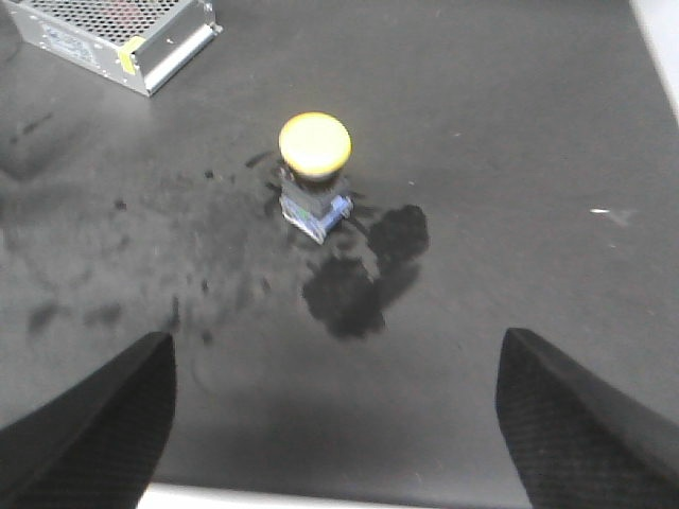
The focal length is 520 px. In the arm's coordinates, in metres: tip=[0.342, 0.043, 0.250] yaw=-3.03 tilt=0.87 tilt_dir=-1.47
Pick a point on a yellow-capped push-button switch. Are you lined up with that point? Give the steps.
Yellow-capped push-button switch: pixel (314, 142)
Going straight down, the gripper lands at: (324, 459)
Offset right in the image ~ -0.011 m
Offset up in the image ~ 0.153 m
Image right, in the arm's axes = (cos(yaw), sin(yaw)) = (cos(-3.03), sin(-3.03)) = (-0.994, -0.111)
Image up, in the arm's axes = (-sin(yaw), cos(yaw)) = (0.111, -0.994)
Move = offset right * image right + offset up * image up = -0.011 * (-0.994, -0.111) + 0.153 * (0.111, -0.994) = (0.028, -0.151) m
Goal = tip + move = (0.342, 0.043) + (0.028, -0.151) = (0.370, -0.108) m
Distance to move = sqrt(0.028**2 + (-0.151)**2) = 0.154 m
Lined up (within 0.02 m)? 0.154 >= 0.02, so no
